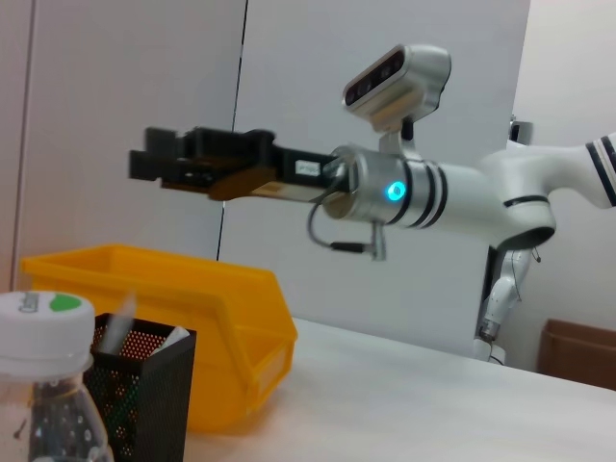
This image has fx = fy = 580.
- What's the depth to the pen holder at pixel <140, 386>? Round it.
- 33 cm.
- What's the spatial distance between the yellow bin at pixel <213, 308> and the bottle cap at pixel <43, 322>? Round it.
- 29 cm.
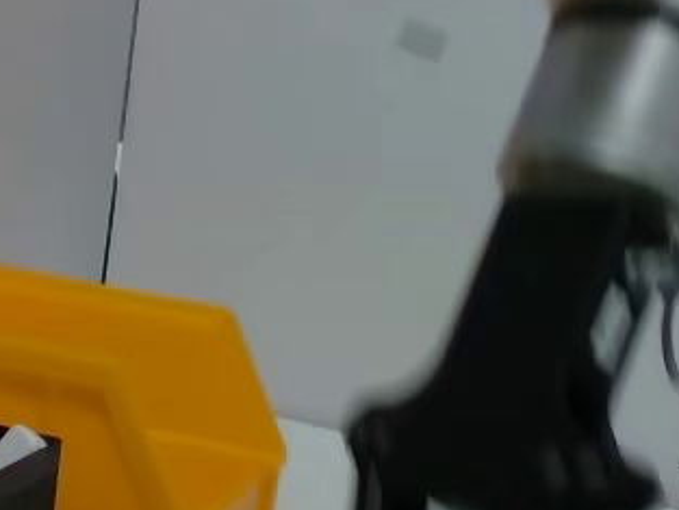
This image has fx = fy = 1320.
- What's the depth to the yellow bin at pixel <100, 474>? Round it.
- 45 cm.
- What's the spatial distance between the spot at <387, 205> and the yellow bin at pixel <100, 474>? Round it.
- 44 cm.
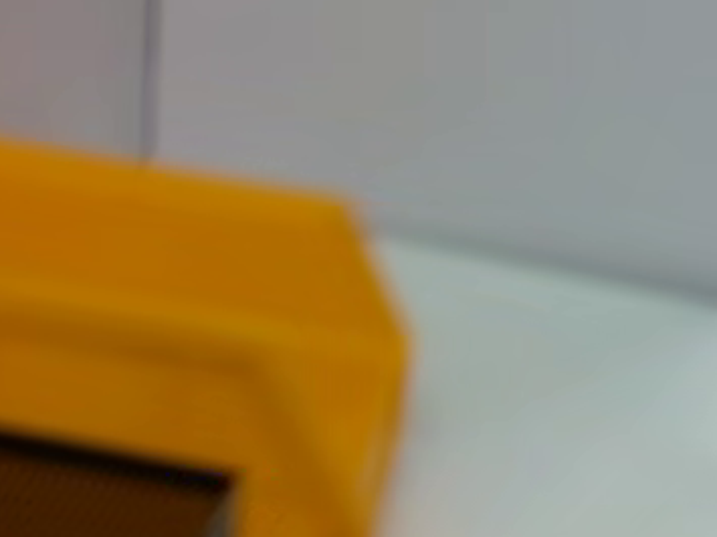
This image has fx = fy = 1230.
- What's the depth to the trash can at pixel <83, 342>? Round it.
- 37 cm.
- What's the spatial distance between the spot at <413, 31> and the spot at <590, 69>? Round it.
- 11 cm.
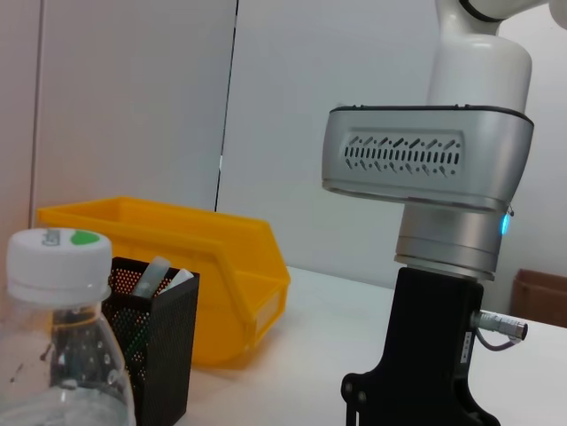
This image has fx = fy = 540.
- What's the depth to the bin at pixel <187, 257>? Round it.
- 46 cm.
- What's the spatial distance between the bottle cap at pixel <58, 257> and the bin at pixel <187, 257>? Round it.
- 30 cm.
